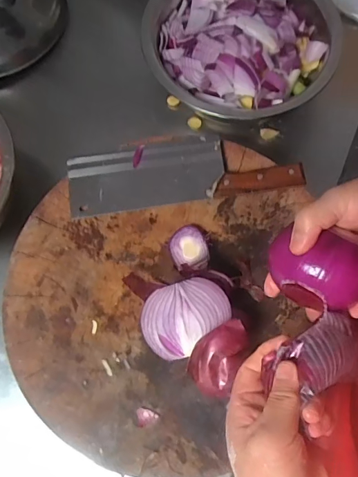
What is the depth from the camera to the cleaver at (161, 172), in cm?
54.9
